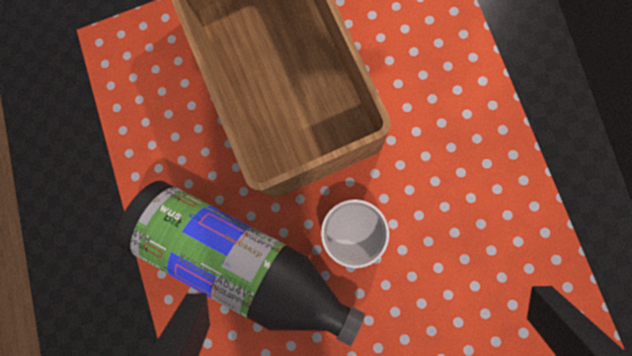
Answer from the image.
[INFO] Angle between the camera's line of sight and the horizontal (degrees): 81
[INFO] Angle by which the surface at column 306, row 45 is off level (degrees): 0
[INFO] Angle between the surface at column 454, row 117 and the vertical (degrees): 90
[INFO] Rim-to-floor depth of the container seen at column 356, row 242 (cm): 3.0
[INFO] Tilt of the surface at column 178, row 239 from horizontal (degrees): 3
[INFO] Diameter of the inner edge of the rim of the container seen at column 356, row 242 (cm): 5.4
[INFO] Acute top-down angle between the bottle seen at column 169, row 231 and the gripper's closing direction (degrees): 28
